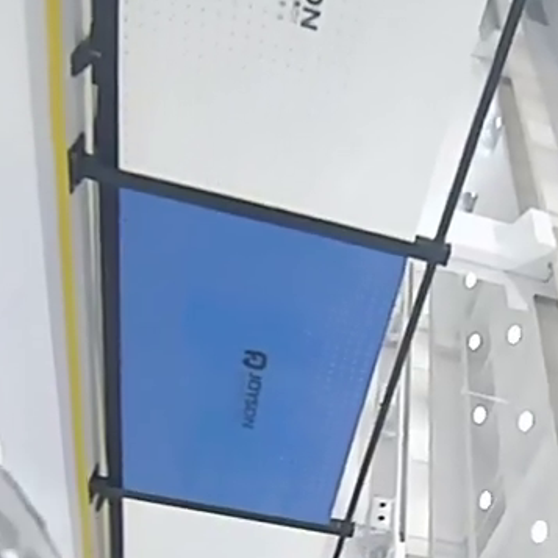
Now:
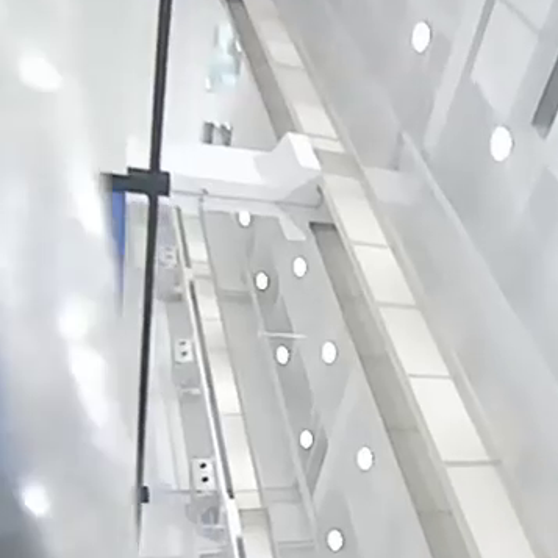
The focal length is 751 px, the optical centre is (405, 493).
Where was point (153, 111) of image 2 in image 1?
[453, 185]
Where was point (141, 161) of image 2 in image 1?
[429, 231]
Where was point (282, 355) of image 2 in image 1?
[479, 415]
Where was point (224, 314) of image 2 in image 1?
[433, 367]
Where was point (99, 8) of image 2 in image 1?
[420, 91]
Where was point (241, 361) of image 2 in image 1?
[439, 413]
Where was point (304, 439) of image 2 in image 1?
[483, 500]
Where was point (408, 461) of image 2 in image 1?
out of view
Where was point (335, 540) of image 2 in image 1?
out of view
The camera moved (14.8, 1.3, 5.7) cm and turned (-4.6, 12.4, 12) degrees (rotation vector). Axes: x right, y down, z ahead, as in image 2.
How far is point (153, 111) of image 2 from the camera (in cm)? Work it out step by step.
Same point in image 1: (453, 185)
Lens distortion: too large to triangulate
Estimated depth: about 212.6 cm
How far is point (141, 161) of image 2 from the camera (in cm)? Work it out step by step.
Same point in image 1: (429, 231)
Lens distortion: too large to triangulate
Estimated depth: about 224.3 cm
